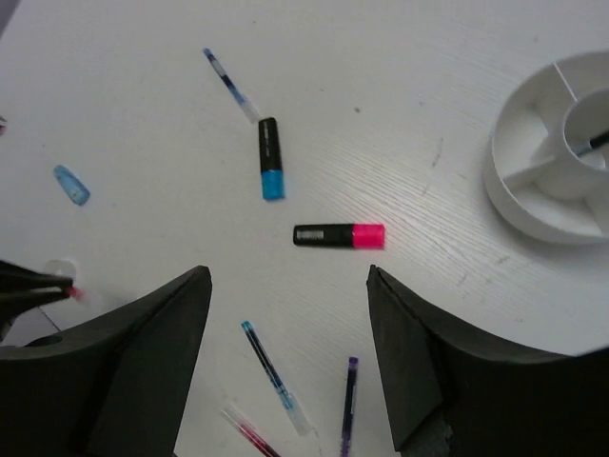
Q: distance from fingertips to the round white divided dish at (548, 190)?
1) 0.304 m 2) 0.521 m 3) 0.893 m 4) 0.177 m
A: 1
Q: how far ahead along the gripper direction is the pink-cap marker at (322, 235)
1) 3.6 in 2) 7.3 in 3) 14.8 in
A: 2
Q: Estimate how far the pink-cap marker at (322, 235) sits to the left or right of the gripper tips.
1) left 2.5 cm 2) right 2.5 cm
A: 2
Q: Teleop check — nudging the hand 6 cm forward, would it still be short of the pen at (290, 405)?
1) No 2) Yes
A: 1
